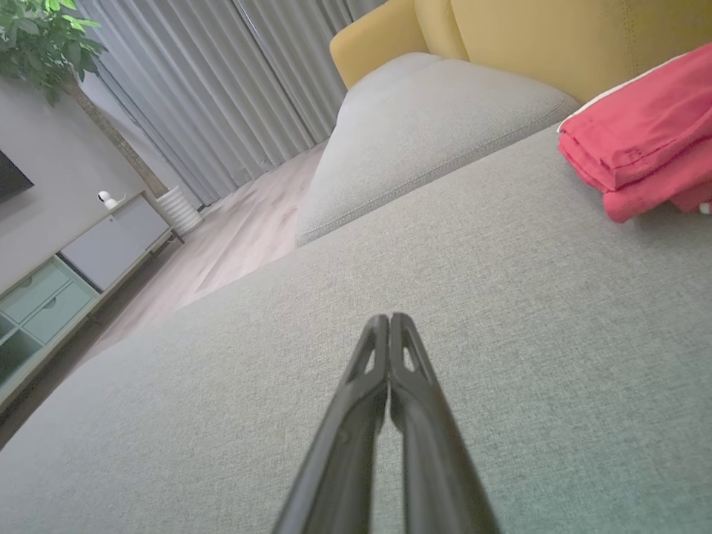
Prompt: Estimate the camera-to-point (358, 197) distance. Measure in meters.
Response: 0.65

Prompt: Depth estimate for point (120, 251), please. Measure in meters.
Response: 2.55

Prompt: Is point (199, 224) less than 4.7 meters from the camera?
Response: yes

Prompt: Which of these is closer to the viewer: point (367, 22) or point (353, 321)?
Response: point (353, 321)

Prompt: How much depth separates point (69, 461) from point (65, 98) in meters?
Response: 2.76

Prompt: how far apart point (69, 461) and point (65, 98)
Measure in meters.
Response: 3.76

